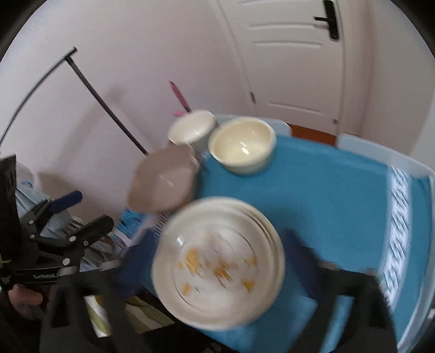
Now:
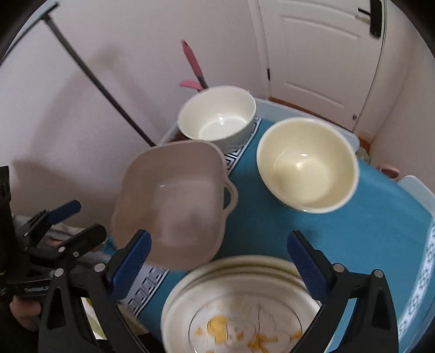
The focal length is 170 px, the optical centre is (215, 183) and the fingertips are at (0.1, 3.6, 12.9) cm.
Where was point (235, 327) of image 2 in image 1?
[204, 257]
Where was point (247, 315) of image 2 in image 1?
[212, 245]
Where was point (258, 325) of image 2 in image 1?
[220, 253]
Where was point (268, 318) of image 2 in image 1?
[227, 245]
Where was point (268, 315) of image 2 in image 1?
[226, 243]
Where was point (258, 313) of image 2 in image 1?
[219, 243]
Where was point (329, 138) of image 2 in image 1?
[259, 127]
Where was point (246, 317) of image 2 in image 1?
[211, 247]
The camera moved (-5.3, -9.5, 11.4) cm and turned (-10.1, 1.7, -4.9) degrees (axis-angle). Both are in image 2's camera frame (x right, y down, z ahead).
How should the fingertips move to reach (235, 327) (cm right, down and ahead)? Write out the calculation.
Match in image 1: (204, 257)
Lens distortion: too large to triangulate
Depth: about 13.5 cm
Right of the camera: about 2.1 cm
Down from the camera: about 15.8 cm
Offset = (right, down, depth) - fingertips = (2.1, 15.8, 13.5) - (0.1, 3.6, 12.9) = (2.0, 12.2, 0.6) cm
Is that point where the fingertips would close? no
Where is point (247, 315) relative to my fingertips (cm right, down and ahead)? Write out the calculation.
Match in image 1: (212, 245)
Lens distortion: too large to triangulate
Depth: about 13.9 cm
Right of the camera: about 3.5 cm
Down from the camera: about 14.2 cm
Offset = (right, down, depth) - fingertips = (3.5, 14.2, 13.9) - (0.1, 3.6, 12.9) = (3.4, 10.6, 1.0) cm
Is that point where the fingertips would close? no
